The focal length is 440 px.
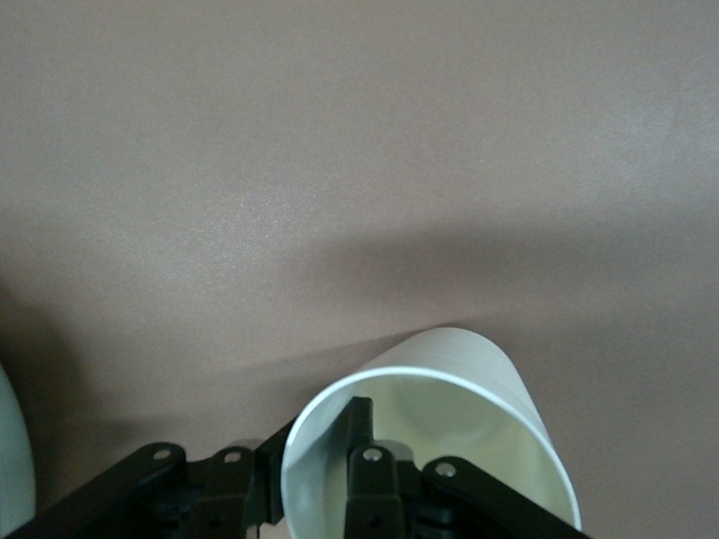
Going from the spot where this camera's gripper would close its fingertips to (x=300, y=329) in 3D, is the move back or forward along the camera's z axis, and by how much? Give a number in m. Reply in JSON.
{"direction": "forward", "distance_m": 0.031}

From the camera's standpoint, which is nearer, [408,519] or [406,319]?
[408,519]

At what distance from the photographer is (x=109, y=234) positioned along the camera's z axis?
7.73 inches

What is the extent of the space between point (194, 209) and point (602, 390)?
0.198 m

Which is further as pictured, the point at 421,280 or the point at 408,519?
the point at 421,280

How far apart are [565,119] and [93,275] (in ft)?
0.724

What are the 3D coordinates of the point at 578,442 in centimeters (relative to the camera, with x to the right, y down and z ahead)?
(9.6, 7.5, 19.3)

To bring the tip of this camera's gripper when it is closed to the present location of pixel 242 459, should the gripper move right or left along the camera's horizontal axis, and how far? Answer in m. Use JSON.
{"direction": "left", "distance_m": 0.021}

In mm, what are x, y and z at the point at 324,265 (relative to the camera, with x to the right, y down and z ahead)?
(-17, -4, 193)

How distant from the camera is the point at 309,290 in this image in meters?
0.194

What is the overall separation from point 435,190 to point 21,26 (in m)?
0.196

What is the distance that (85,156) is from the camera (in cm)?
19.5

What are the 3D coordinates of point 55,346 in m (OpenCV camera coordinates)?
(-0.143, 0.034, 0.200)

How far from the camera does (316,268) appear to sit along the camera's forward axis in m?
0.193

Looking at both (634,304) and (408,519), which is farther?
(634,304)

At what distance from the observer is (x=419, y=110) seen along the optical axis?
187 millimetres

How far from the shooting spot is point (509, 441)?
0.593ft

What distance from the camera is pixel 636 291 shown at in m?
0.188

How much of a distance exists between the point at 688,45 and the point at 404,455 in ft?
0.660

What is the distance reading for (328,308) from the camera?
194mm

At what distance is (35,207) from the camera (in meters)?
0.197

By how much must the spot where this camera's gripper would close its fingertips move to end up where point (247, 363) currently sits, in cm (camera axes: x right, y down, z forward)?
(-4.2, -2.2, 3.3)

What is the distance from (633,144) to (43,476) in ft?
1.009

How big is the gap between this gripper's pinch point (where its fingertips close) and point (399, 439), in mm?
39

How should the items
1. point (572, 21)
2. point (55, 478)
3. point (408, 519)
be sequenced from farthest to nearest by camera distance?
1. point (55, 478)
2. point (572, 21)
3. point (408, 519)

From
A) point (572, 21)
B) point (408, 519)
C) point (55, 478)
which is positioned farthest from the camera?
point (55, 478)
